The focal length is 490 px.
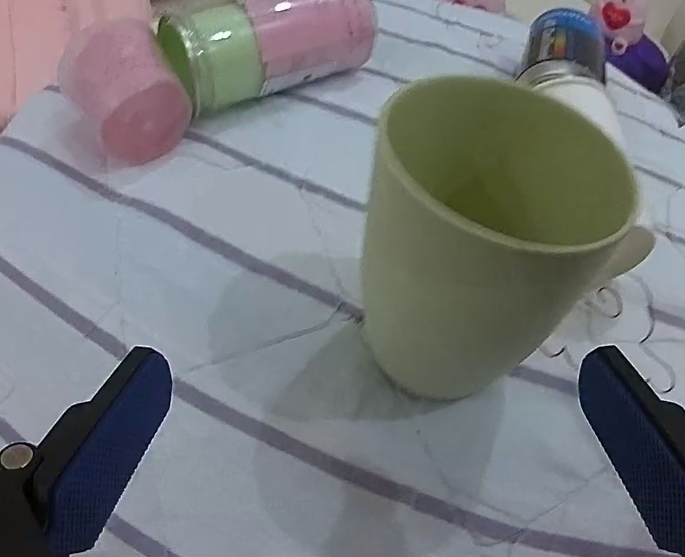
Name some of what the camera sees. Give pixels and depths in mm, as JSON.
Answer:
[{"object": "striped table", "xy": [223, 483], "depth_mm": 161}]

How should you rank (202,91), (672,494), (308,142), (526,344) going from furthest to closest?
(308,142) > (202,91) > (526,344) > (672,494)

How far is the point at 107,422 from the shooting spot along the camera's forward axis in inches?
3.34

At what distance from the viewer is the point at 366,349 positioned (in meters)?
0.200

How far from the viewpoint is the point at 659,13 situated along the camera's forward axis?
96.2 cm

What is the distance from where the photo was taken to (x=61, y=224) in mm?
223

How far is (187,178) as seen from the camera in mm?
250

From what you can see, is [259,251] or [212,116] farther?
[212,116]

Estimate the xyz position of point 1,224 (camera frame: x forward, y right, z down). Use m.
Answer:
(0.219, -0.184, -0.022)

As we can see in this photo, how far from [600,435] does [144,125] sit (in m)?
0.243

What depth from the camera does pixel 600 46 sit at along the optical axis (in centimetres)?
28.8

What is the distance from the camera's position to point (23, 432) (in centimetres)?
15.9

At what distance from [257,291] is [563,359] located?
137 mm

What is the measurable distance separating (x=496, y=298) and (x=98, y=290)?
0.555 feet

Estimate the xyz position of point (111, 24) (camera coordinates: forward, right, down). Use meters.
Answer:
(0.232, -0.135, -0.139)

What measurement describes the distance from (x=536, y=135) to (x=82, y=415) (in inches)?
6.18

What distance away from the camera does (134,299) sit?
0.666 feet

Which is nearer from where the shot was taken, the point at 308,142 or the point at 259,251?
the point at 259,251
